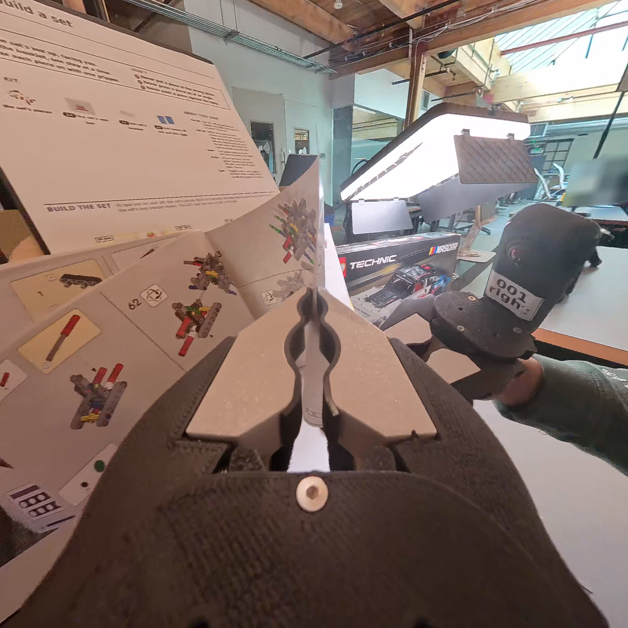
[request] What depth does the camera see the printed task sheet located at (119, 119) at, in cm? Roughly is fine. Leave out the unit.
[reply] 27
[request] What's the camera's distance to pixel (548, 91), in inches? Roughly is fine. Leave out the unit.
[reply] 186
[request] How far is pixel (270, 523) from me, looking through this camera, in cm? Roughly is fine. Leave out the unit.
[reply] 5
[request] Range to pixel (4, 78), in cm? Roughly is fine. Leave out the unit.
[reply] 21
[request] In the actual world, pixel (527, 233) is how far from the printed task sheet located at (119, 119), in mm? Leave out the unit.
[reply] 376
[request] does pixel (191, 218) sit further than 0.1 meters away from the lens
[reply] Yes.
